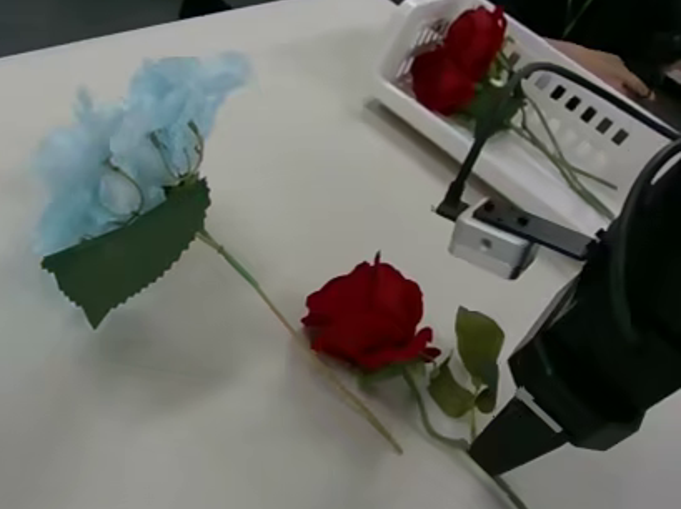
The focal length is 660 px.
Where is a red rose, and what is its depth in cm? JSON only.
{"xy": [368, 311], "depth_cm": 41.3}
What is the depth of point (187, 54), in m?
0.67
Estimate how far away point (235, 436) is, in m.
0.38
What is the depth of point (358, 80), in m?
0.81
